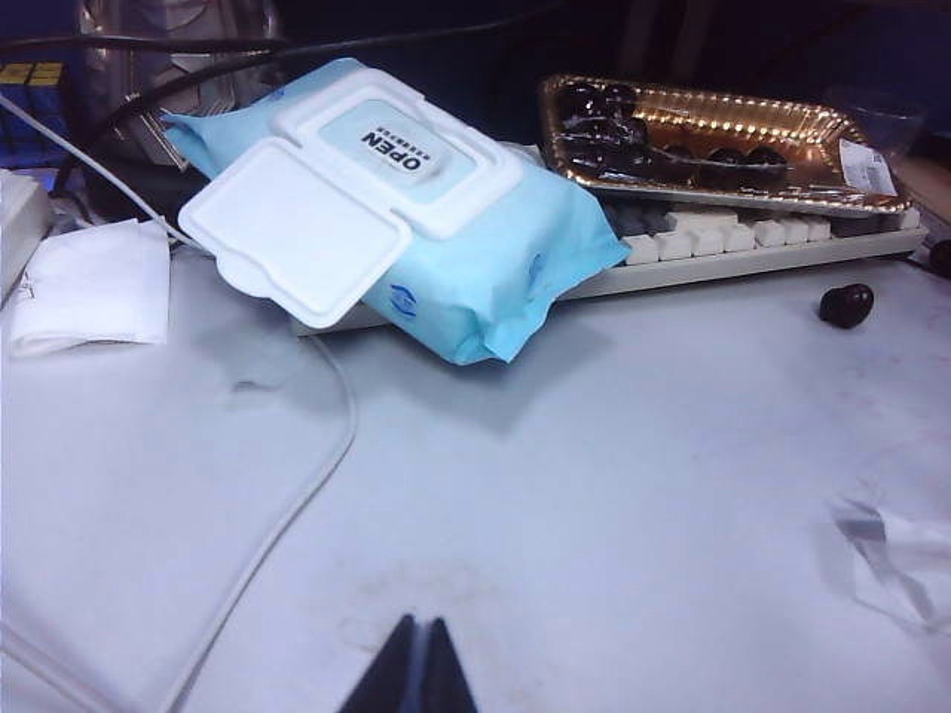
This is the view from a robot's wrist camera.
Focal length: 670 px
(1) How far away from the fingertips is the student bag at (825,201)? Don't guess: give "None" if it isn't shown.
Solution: None
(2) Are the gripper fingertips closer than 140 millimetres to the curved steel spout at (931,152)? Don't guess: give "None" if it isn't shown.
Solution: None
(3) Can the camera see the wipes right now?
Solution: Yes.
